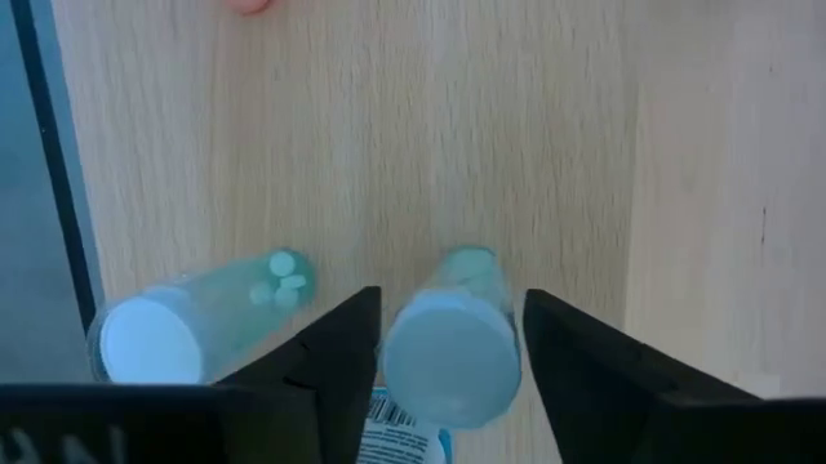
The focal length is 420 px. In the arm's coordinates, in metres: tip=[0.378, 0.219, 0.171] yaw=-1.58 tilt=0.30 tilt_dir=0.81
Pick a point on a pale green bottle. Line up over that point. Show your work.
Pale green bottle: pixel (451, 348)
Where the gripper would land: (455, 308)
Error right in the picture ≈ 0.004 m
Error up in the picture ≈ 0.003 m
Picture right, in the arm's axes = (cos(yaw), sin(yaw)) = (cos(-1.58), sin(-1.58)) = (-0.009, -1.000)
Picture up, in the arm's axes = (-sin(yaw), cos(yaw)) = (1.000, -0.009)
Move = error right × picture right + error up × picture up = 0.004 × (-0.009, -1.000) + 0.003 × (1.000, -0.009) = (0.003, -0.004) m
Target = tip + move = (0.378, 0.219) + (0.003, -0.004) = (0.381, 0.215) m
Length of the move = √(0.003² + (-0.004)²) = 0.005 m
Lined up already (within 0.02 m)? 0.005 < 0.02, so yes
